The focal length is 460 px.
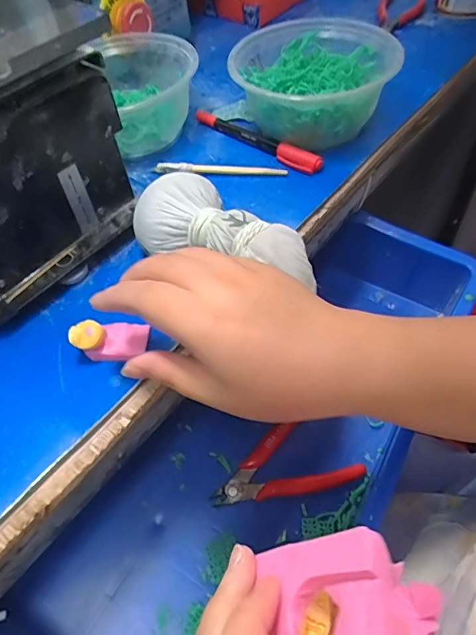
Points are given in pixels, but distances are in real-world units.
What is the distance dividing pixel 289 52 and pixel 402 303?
0.833 ft

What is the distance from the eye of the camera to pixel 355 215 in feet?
1.381

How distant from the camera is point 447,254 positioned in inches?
15.77

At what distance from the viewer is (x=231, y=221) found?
11.26 inches

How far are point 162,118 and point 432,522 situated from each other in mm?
387

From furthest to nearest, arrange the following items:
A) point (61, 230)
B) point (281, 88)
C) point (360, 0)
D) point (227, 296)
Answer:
1. point (360, 0)
2. point (281, 88)
3. point (61, 230)
4. point (227, 296)

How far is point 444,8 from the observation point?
50.3cm

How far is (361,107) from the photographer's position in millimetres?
353

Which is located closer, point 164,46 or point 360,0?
point 164,46

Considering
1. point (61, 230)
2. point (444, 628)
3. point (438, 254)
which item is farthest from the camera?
point (438, 254)

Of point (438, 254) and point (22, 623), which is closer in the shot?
point (22, 623)

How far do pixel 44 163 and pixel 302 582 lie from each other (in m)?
0.261

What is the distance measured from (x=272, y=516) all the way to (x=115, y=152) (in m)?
0.298

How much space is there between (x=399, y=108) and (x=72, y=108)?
290mm

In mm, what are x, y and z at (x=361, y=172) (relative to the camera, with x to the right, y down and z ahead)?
(104, -122, 385)

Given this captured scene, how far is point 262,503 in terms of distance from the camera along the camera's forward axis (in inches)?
14.46

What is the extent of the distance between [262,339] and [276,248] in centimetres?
9.3

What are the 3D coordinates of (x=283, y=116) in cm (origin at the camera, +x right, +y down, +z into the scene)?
(3.5, -15.7, 35.7)

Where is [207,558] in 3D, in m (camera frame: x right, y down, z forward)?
(-0.023, 0.183, 0.348)

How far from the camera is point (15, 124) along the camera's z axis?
0.250m

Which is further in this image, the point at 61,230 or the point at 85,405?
the point at 61,230

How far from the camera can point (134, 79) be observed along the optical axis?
43.8 centimetres

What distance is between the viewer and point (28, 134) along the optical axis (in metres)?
0.259
